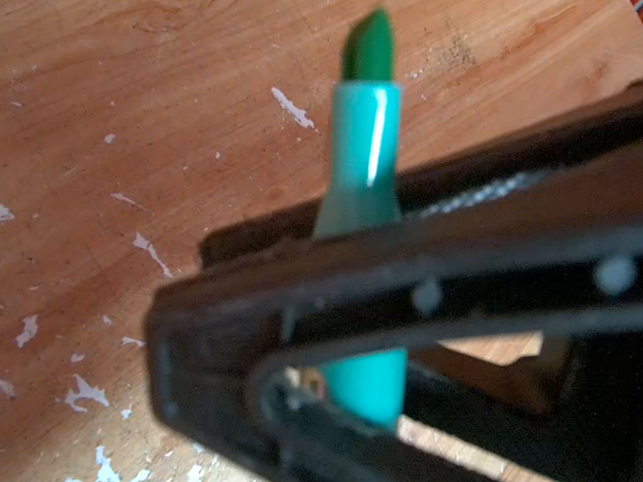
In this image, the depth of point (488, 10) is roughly 31.8 centimeters.
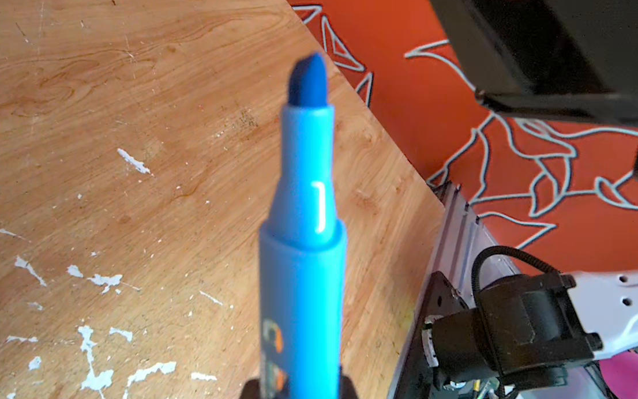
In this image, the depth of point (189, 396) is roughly 25.2 centimeters.
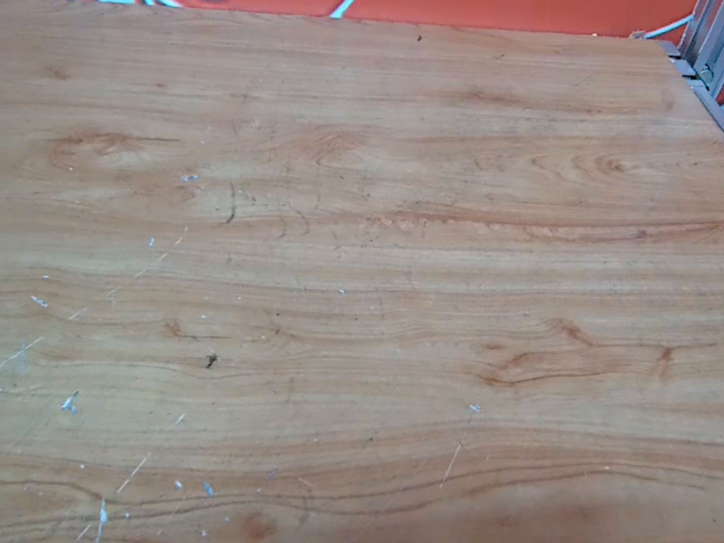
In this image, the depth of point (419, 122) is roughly 33.6 centimeters.
